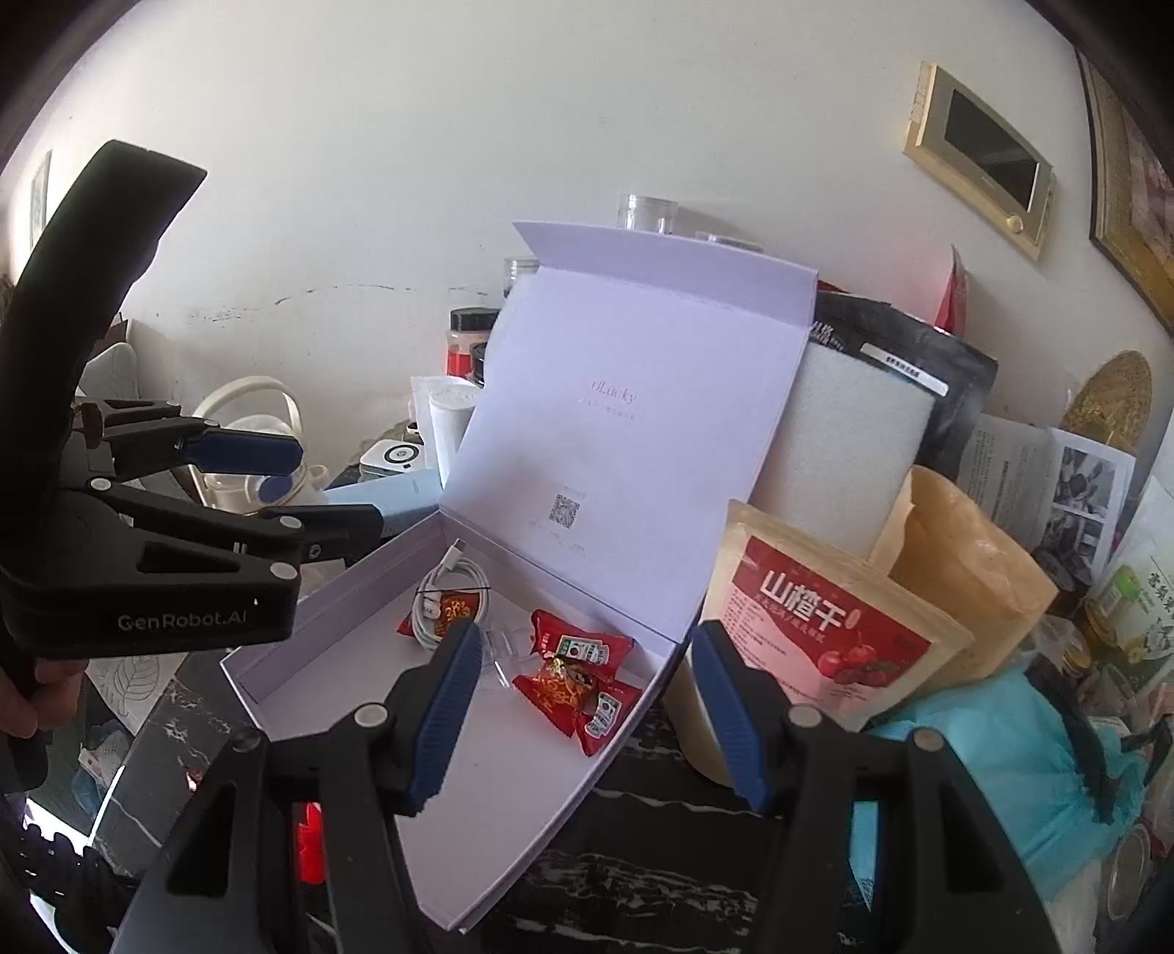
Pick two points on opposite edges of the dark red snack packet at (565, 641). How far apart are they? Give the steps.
Physical size ~ 6.2 cm
Edges: (534, 631), (622, 659)
Apparent size = sqrt((622 - 534)**2 + (659 - 631)**2) = 92 px
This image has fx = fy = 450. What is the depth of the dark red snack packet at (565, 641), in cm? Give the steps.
Depth = focal length * physical size / apparent size = 450 * 6.2 / 92 = 30.3 cm
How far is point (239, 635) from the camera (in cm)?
8.0
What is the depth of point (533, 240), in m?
0.298
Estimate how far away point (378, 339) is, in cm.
52.3
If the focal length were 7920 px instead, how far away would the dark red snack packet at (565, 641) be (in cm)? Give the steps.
Depth = focal length * physical size / apparent size = 7920 * 6.2 / 92 = 533.7 cm
